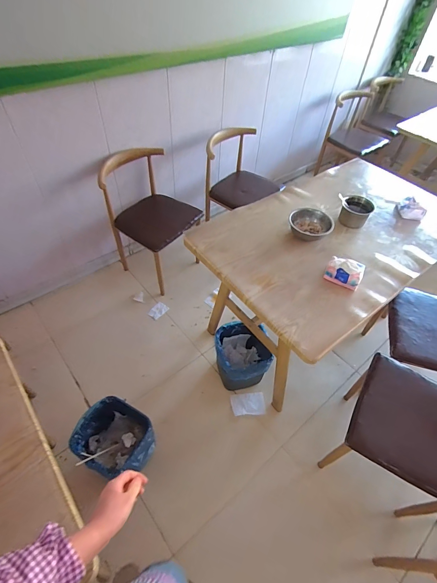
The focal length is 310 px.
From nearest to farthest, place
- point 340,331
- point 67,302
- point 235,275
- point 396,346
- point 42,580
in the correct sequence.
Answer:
point 42,580 → point 340,331 → point 235,275 → point 396,346 → point 67,302

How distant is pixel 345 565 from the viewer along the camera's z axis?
3.934ft

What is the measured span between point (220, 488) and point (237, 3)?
97.51 inches

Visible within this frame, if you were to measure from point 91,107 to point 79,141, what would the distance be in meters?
0.186

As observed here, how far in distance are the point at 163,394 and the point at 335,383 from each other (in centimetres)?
88.0

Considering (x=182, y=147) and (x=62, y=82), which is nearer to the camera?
(x=62, y=82)

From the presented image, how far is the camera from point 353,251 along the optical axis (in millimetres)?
1227

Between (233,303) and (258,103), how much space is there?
1.650 meters

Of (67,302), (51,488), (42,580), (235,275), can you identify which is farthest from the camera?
(67,302)

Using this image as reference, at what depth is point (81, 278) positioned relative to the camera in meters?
2.018

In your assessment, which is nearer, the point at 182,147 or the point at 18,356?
the point at 18,356

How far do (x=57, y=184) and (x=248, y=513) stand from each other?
1.889m

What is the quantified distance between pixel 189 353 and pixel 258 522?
2.769 feet

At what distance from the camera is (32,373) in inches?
62.27

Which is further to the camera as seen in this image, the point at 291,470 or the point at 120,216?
the point at 120,216

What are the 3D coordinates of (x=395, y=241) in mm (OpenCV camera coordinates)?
(739, -209, 1295)

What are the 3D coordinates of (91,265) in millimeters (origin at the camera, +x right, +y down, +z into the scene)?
(-826, -172, 2014)

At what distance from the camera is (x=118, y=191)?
1.793 metres

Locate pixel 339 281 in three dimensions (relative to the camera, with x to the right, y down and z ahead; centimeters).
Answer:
(42.6, -3.4, 109.5)

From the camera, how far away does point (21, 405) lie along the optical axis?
2.551 ft

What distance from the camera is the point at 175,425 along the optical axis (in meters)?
1.463

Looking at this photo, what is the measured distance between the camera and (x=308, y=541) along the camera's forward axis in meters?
1.259

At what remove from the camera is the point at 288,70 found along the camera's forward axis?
7.549 feet
